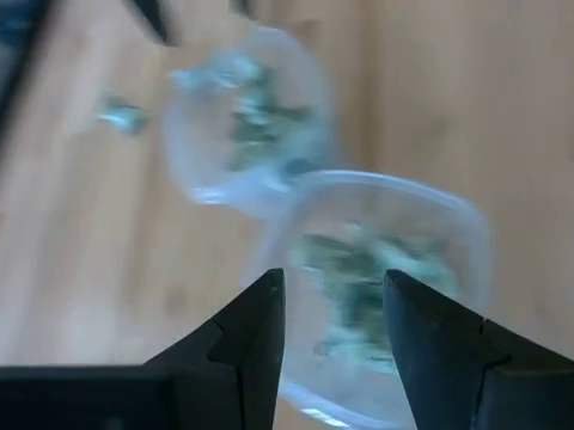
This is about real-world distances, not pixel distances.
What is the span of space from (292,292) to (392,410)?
7.3cm

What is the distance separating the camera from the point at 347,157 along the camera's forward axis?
0.728 ft

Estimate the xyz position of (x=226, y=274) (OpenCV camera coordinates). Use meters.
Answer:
(-0.035, 0.035, 0.230)

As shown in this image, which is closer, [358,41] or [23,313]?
[358,41]

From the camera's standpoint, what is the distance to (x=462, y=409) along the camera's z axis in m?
0.063

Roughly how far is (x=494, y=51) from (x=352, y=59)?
0.273 feet

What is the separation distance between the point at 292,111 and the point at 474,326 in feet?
0.466

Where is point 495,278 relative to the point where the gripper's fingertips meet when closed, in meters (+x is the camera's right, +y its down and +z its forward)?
(0.077, 0.008, 0.056)

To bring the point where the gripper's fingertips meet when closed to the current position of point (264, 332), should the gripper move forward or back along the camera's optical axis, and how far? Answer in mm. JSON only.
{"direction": "back", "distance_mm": 36}

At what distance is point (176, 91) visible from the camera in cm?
32.0

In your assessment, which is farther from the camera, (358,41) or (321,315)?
(358,41)

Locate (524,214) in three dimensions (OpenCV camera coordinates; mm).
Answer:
(106, 0, 169)

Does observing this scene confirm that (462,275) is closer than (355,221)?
Yes

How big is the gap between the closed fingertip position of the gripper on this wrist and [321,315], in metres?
0.088

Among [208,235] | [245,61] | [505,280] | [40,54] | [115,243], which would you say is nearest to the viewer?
[505,280]

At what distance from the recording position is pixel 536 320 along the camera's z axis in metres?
0.152

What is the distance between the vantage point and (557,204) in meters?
0.164

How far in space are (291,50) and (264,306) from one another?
240mm

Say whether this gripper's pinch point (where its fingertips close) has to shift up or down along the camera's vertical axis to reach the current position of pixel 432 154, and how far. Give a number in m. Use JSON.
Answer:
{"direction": "up", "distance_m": 0.052}

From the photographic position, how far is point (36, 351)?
0.280m

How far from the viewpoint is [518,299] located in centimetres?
15.8

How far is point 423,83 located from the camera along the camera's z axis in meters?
0.217

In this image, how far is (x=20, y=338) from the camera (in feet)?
0.963

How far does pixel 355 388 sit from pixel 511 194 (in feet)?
0.374

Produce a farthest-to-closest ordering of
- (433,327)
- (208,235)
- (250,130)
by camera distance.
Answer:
(208,235)
(250,130)
(433,327)

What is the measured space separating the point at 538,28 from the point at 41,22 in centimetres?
52.9

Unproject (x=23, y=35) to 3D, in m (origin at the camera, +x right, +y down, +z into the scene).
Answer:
(-0.313, -0.214, 0.469)
